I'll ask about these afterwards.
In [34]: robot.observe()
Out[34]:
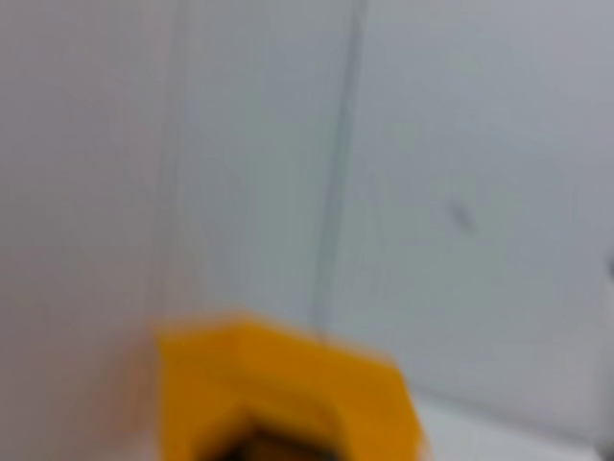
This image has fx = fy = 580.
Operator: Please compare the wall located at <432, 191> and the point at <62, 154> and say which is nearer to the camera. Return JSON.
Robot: {"result": "point at <62, 154>"}
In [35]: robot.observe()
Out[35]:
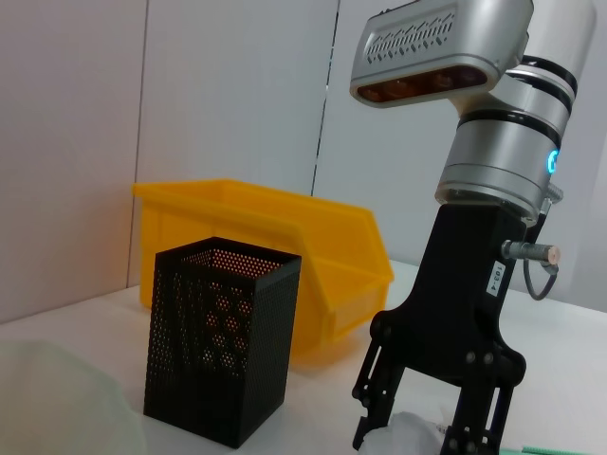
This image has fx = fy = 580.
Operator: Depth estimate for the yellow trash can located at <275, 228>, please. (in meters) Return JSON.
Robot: {"result_m": 0.457}
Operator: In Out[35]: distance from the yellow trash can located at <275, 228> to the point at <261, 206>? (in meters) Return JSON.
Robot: {"result_m": 0.163}
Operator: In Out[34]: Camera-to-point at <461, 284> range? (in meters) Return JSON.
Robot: {"result_m": 0.865}
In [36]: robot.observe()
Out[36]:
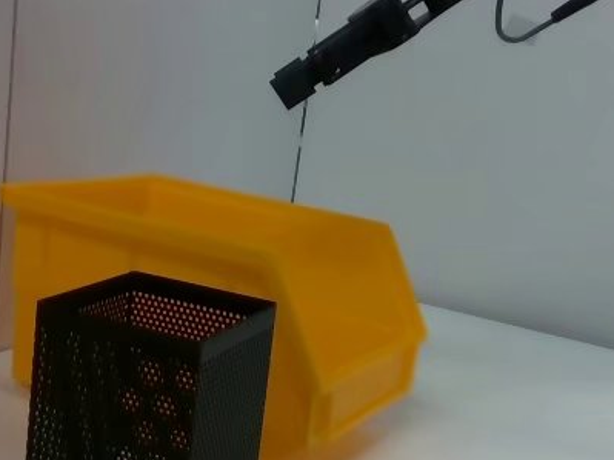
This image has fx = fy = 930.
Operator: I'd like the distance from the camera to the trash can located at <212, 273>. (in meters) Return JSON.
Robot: {"result_m": 0.465}
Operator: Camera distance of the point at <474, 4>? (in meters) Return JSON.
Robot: {"result_m": 0.868}
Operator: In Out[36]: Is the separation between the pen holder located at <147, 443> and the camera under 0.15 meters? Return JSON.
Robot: {"result": false}
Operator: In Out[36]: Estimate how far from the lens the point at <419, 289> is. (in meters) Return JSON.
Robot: {"result_m": 0.913}
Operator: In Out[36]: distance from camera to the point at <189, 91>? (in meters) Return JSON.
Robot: {"result_m": 0.756}
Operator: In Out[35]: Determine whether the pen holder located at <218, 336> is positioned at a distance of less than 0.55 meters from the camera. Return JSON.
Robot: {"result": true}
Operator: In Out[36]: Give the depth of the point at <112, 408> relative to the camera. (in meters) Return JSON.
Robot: {"result_m": 0.344}
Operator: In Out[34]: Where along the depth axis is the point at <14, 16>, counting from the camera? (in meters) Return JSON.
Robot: {"result_m": 0.403}
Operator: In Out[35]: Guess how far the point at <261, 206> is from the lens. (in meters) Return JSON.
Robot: {"result_m": 0.617}
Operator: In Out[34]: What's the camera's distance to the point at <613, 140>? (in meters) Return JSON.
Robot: {"result_m": 0.791}
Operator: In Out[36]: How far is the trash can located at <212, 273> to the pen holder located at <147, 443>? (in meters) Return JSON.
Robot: {"result_m": 0.137}
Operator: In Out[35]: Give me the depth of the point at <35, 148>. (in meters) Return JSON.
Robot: {"result_m": 0.485}
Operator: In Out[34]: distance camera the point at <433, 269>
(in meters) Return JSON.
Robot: {"result_m": 0.884}
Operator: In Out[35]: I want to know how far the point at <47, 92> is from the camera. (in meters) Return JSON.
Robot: {"result_m": 0.485}
